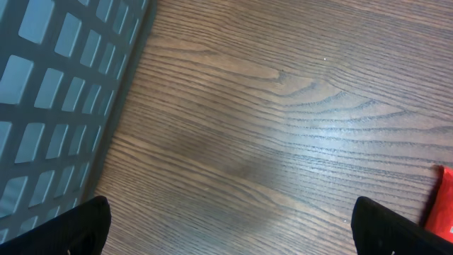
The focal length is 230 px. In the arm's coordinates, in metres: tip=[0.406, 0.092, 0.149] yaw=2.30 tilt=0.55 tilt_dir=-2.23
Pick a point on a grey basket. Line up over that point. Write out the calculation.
Grey basket: at (73, 42)
Going straight down, the gripper lands at: (241, 170)
Error right in the picture: about -0.104 m
Error up in the picture: about 0.092 m
Picture right, in the arm's axes = (cos(yaw), sin(yaw)) = (cos(2.30), sin(2.30)) = (-0.666, 0.746)
Picture up, in the arm's axes = (-sin(yaw), cos(yaw)) = (-0.746, -0.666)
Move = error right * picture right + error up * picture up = -0.104 * (-0.666, 0.746) + 0.092 * (-0.746, -0.666) = (0.001, -0.139) m
New position = tip + move = (0.406, 0.092) + (0.001, -0.139) = (0.407, -0.047) m
Length of the move = sqrt(0.001^2 + (-0.139)^2) = 0.139 m
Lined up to begin with (within 0.02 m)? 0.139 >= 0.02, so no
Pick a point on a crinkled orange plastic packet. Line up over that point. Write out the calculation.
Crinkled orange plastic packet: at (439, 223)
Going straight down, the gripper lands at: (241, 170)
Error right in the picture: about 0.182 m
Error up in the picture: about -0.041 m
Picture right, in the arm's axes = (cos(yaw), sin(yaw)) = (cos(2.30), sin(2.30)) = (-0.666, 0.746)
Picture up, in the arm's axes = (-sin(yaw), cos(yaw)) = (-0.746, -0.666)
Move = error right * picture right + error up * picture up = 0.182 * (-0.666, 0.746) + (-0.041) * (-0.746, -0.666) = (-0.091, 0.163) m
New position = tip + move = (0.406, 0.092) + (-0.091, 0.163) = (0.315, 0.255) m
Length of the move = sqrt((-0.091)^2 + 0.163^2) = 0.187 m
Lined up to begin with (within 0.02 m)? 0.187 >= 0.02, so no
